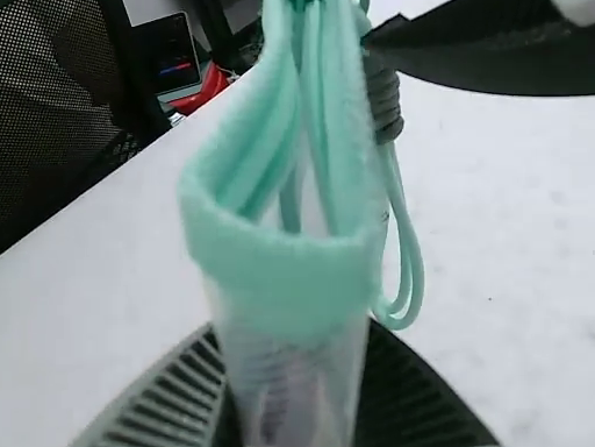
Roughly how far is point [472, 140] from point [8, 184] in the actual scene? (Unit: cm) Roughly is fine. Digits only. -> 56
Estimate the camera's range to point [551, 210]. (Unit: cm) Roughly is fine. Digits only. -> 30
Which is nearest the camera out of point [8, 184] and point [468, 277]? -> point [468, 277]
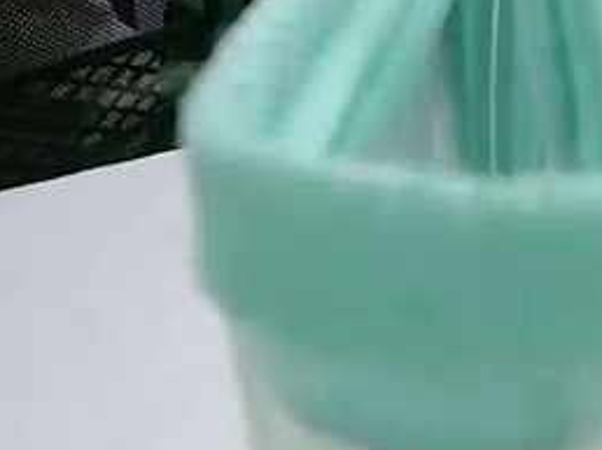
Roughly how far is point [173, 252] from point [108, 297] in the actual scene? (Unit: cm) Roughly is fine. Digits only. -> 3
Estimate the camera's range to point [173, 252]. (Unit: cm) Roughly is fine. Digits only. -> 43
